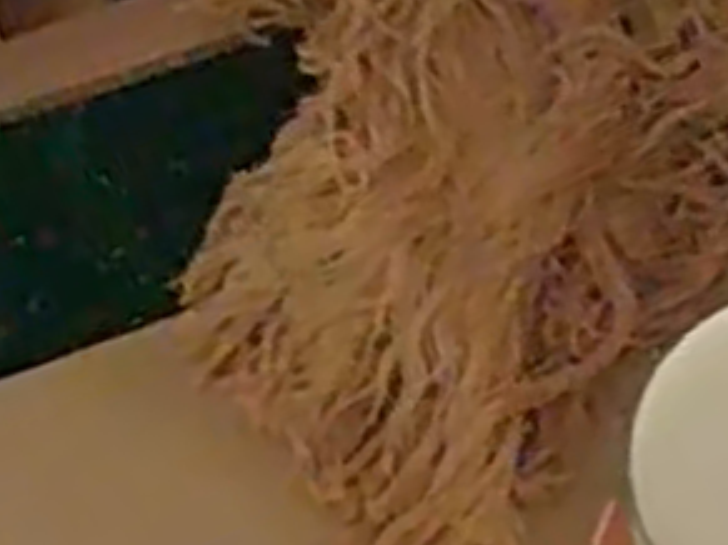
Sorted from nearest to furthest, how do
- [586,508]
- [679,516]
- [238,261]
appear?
[679,516], [586,508], [238,261]

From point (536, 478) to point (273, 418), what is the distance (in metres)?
0.115

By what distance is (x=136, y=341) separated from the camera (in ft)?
2.405

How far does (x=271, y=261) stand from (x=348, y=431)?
0.279 feet

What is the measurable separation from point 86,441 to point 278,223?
124 mm

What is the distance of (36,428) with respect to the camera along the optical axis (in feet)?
2.380

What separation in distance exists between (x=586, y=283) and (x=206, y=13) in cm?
25.2

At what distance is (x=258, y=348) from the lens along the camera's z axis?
0.714m

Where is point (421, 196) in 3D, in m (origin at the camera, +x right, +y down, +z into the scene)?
(0.025, -0.033, 0.704)

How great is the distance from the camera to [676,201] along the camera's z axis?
0.707 metres

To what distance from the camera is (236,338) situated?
2.359ft

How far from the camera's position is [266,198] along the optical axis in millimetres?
733

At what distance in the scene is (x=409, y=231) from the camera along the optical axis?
0.702 metres

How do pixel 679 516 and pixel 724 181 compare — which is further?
pixel 724 181

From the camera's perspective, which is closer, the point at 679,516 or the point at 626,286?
the point at 679,516

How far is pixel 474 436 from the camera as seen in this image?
0.679m

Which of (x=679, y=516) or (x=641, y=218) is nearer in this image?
(x=679, y=516)

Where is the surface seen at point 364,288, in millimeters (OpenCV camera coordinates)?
(0, 7, 702)

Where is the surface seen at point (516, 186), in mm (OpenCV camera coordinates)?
(65, -37, 697)

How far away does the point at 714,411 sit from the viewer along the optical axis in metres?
0.534

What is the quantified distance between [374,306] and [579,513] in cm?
12.3

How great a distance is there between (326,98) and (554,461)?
0.628ft

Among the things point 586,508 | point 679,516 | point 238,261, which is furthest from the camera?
point 238,261
